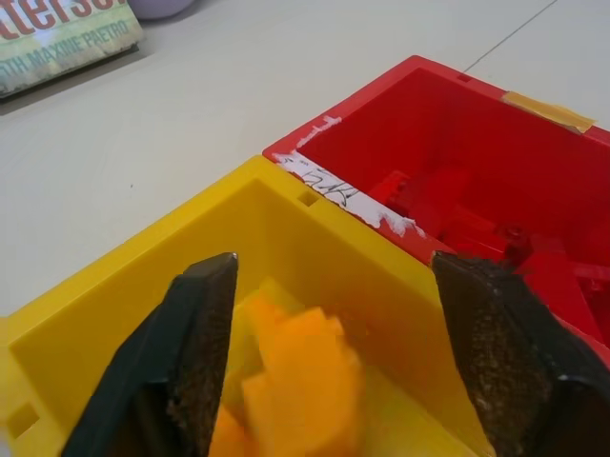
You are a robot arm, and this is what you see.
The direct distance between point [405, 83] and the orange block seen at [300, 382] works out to 15 centimetres.
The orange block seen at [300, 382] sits 12 centimetres from the camera.
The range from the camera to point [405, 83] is 19 centimetres.
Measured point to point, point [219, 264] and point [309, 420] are 6 centimetres apart.
